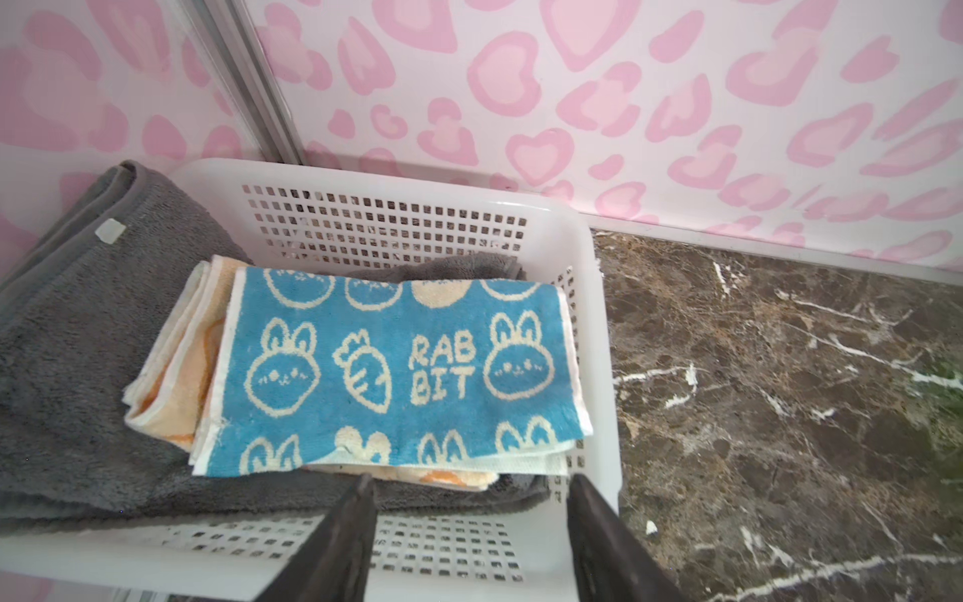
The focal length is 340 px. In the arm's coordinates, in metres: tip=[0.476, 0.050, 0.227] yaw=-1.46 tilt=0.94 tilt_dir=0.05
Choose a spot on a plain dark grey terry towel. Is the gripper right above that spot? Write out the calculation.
Plain dark grey terry towel: pixel (78, 365)
Where the gripper would land: (447, 488)
Gap right in the image ≈ -0.201 m
Gap up in the image ≈ 0.058 m
Image right, in the arm's axes = (cos(yaw), sin(yaw)) = (cos(-1.46), sin(-1.46)) = (0.111, -0.994)
Image up, in the arm's axes = (-sin(yaw), cos(yaw)) = (0.994, 0.111)
Move = gap right * image right + gap up * image up = -0.201 * (0.111, -0.994) + 0.058 * (0.994, 0.111) = (0.035, 0.206) m
Goal = tip + move = (0.476, 0.050) + (0.035, 0.206) = (0.511, 0.256) m
Distance to move = sqrt(0.035^2 + 0.206^2) = 0.209 m
Lined up (within 0.02 m)? 0.209 >= 0.02, so no
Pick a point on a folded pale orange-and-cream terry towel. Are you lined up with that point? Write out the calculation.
Folded pale orange-and-cream terry towel: pixel (172, 375)
Where the gripper would land: (447, 488)
Gap right in the image ≈ -0.168 m
Gap up in the image ≈ 0.059 m
Image right, in the arm's axes = (cos(yaw), sin(yaw)) = (cos(-1.46), sin(-1.46)) = (0.111, -0.994)
Image up, in the arm's axes = (-sin(yaw), cos(yaw)) = (0.994, 0.111)
Move = gap right * image right + gap up * image up = -0.168 * (0.111, -0.994) + 0.059 * (0.994, 0.111) = (0.040, 0.174) m
Goal = tip + move = (0.476, 0.050) + (0.040, 0.174) = (0.516, 0.224) m
Distance to move = sqrt(0.040^2 + 0.174^2) = 0.179 m
Lined up (within 0.02 m)? 0.179 >= 0.02, so no
